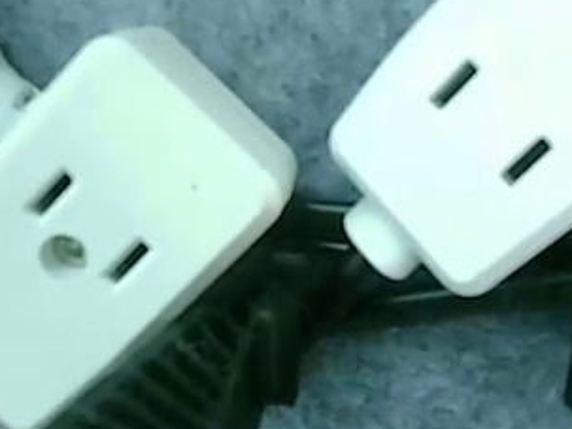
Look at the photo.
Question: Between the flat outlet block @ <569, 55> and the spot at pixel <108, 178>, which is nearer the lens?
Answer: The flat outlet block @ <569, 55>.

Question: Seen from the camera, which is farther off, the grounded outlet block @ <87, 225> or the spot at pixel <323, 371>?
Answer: The spot at pixel <323, 371>.

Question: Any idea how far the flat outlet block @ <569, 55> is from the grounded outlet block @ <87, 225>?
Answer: 0.074 m.

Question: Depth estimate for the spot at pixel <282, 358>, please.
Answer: 0.118 m.

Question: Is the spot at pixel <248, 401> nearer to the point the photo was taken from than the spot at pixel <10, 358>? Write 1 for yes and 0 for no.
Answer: 1

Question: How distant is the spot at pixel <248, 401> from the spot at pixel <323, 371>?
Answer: 0.062 m.

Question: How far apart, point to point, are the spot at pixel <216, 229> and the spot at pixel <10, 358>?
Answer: 0.041 m.

